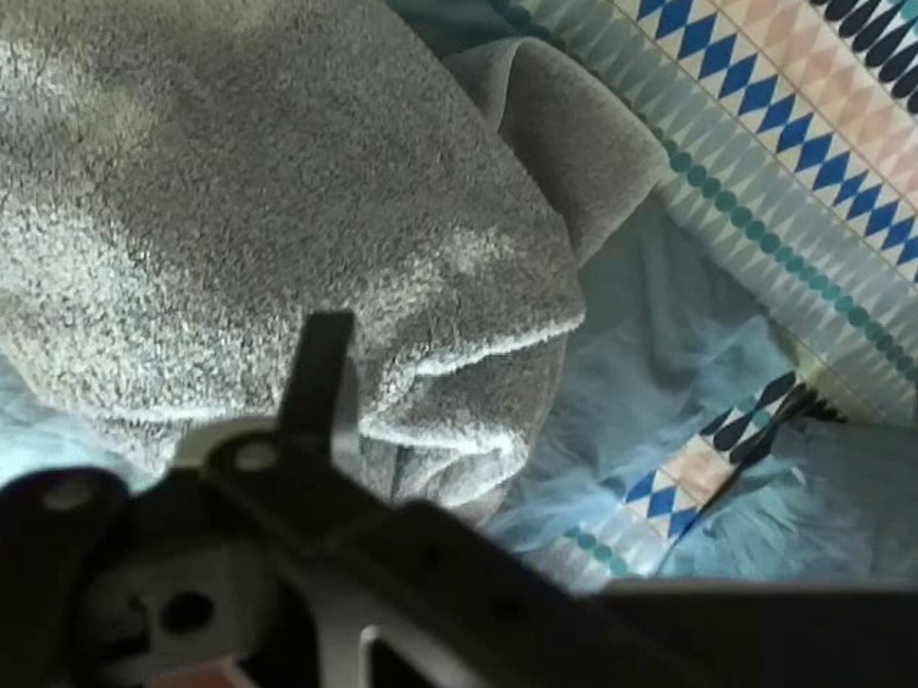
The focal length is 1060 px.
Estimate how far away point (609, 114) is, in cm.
66.4
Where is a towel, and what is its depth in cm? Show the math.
Location: (173, 147)
Edges: (9, 358), (381, 4)
Apparent size = √((381 - 9)² + (358 - 4)²) = 514 px
Real size ≈ 24.3 cm
Distance from the camera = focal length · real size / apparent size = 1060 · 24.3 / 514 = 50.1 cm
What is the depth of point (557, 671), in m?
0.076
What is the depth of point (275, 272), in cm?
46.5
